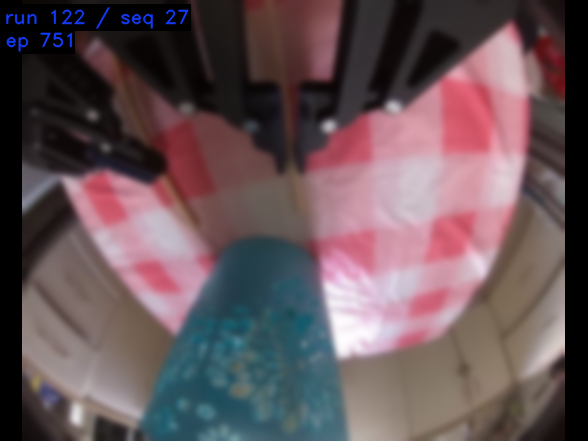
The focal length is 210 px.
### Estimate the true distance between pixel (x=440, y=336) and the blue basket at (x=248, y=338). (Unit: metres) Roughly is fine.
approx 1.29m

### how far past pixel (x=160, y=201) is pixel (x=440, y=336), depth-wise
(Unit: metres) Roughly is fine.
Depth difference is 0.69m.

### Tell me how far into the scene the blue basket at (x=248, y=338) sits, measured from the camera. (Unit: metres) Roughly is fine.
It's about 0.09m away.

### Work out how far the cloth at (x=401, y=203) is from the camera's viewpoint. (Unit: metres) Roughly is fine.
It's roughly 0.14m from the lens.

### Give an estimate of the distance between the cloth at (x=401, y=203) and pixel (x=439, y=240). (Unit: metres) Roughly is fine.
I get 0.07m.

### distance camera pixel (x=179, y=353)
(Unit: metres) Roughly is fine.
About 0.08m.

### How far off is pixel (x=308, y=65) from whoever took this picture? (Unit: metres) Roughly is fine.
0.09m or so.

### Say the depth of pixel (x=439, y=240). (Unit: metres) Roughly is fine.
That's 0.16m.

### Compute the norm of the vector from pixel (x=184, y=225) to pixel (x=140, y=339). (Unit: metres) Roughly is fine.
I'd say 0.87m.

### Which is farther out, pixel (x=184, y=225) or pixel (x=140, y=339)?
Pixel (x=140, y=339), by depth.

